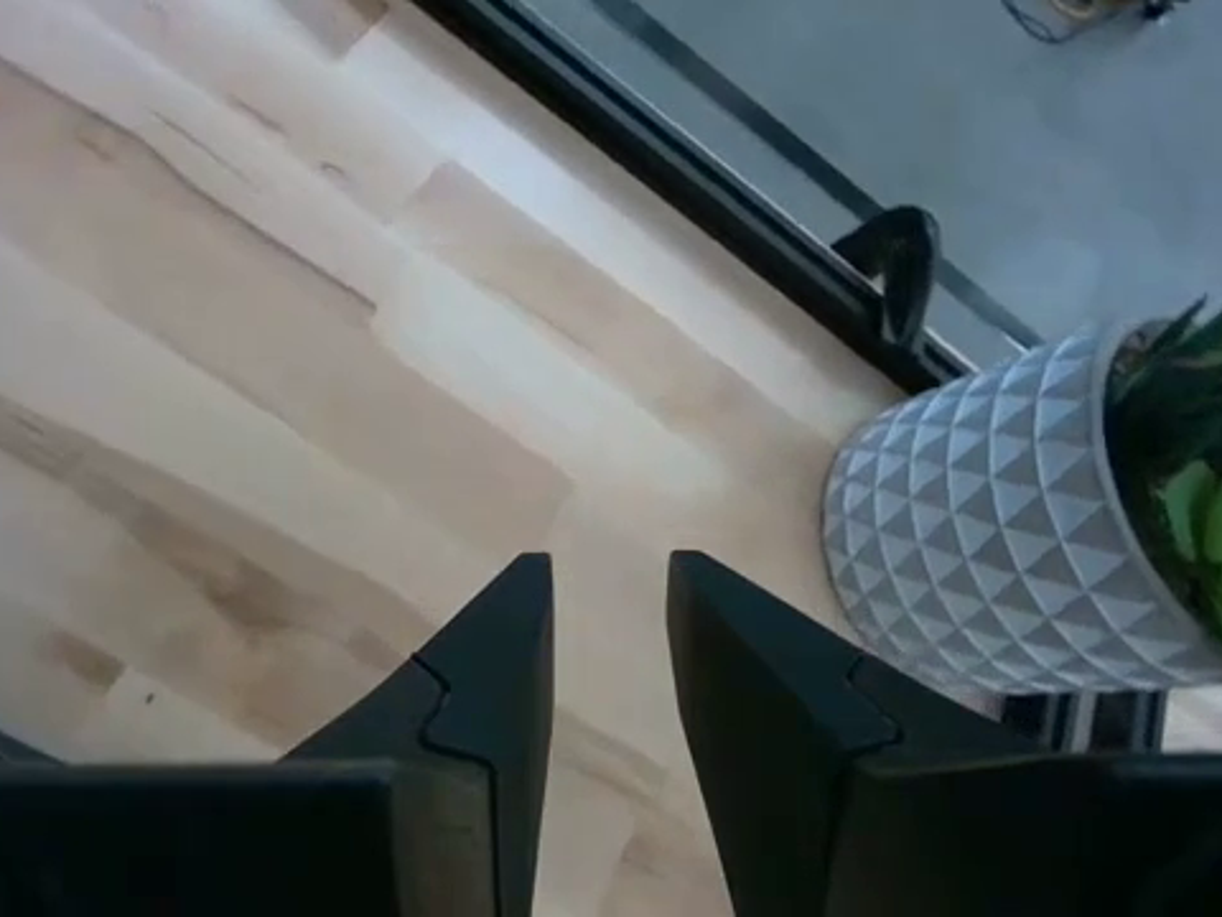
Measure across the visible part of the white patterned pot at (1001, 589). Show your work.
Actual span ≈ 12.0 cm
Edge pixels: (953, 383), (1061, 691)
Span in the image = sqrt((1061 - 953)^2 + (691 - 383)^2) = 326 px
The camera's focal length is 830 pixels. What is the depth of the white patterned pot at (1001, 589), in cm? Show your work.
Distance = focal length * actual span / span in the image = 830 * 12.0 / 326 = 30.6 cm
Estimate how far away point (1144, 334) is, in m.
0.275
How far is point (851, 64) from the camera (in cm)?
186.5
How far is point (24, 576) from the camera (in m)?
0.240
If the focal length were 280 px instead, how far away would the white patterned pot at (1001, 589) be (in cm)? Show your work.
Distance = focal length * actual span / span in the image = 280 * 12.0 / 326 = 10.3 cm
